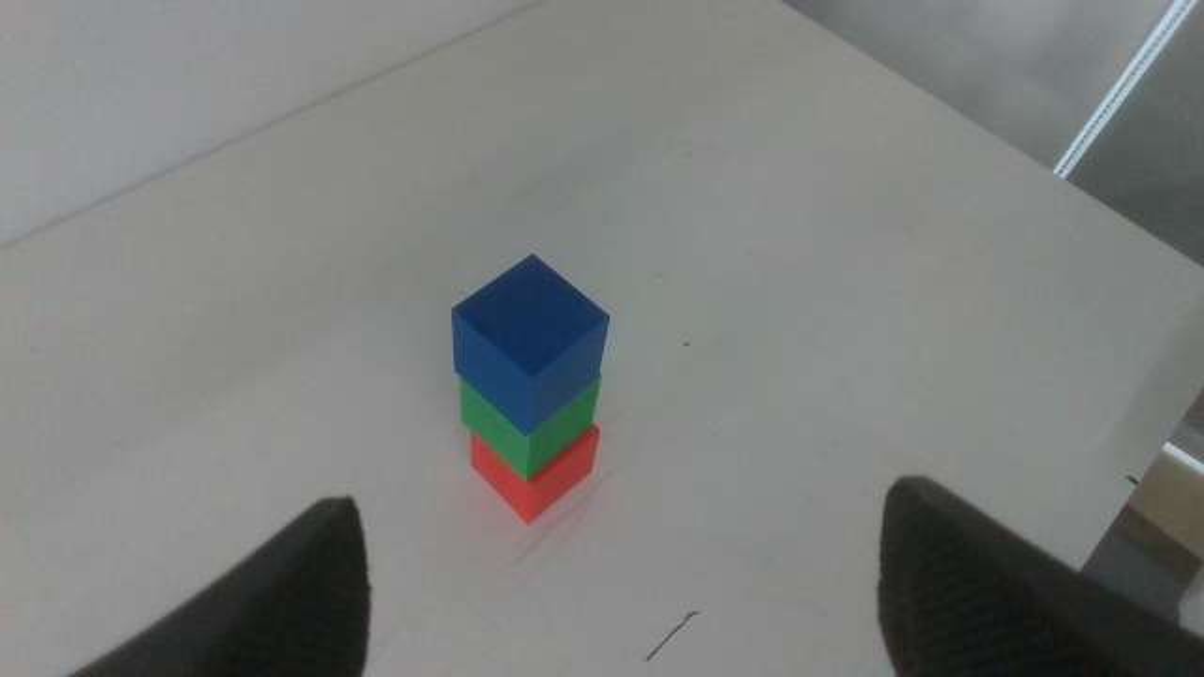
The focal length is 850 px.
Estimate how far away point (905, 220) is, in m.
0.67
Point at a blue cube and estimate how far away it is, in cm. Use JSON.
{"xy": [529, 326], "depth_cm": 37.8}
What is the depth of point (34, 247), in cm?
57.2
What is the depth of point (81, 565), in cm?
46.1
